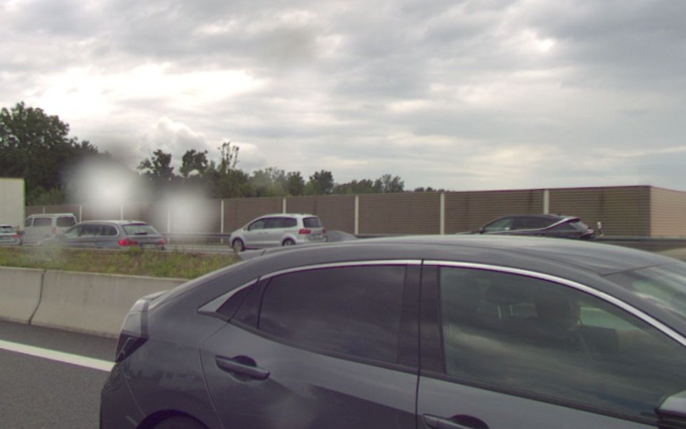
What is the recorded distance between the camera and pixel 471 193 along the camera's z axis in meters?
35.8

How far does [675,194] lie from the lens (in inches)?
1227

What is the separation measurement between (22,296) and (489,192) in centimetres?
2777

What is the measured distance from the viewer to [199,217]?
45.6m

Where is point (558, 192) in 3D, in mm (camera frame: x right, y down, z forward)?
(9485, -991, 33589)

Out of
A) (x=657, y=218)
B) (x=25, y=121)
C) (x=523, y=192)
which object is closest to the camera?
(x=657, y=218)

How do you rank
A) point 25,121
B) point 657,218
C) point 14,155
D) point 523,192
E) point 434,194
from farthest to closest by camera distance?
point 25,121, point 14,155, point 434,194, point 523,192, point 657,218

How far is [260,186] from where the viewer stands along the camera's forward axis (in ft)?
206

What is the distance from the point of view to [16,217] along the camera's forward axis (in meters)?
35.9

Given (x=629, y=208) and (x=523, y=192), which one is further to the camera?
(x=523, y=192)

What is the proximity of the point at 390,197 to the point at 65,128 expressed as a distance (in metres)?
46.4

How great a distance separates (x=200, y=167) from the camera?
54.8 meters

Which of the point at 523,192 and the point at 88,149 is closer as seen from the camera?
the point at 523,192

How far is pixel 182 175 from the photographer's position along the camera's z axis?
53042 millimetres

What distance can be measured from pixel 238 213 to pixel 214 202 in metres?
2.06

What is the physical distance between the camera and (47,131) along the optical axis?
224 feet

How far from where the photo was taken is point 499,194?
35015 millimetres

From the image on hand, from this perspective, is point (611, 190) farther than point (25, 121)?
No

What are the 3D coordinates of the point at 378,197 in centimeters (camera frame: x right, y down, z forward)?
(178, -92, 3845)

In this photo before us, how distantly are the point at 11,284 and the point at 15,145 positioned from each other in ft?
207

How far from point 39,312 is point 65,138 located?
65.9 meters

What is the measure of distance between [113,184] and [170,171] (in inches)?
697

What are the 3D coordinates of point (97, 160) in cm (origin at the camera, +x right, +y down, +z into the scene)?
(-2601, -558, 7236)
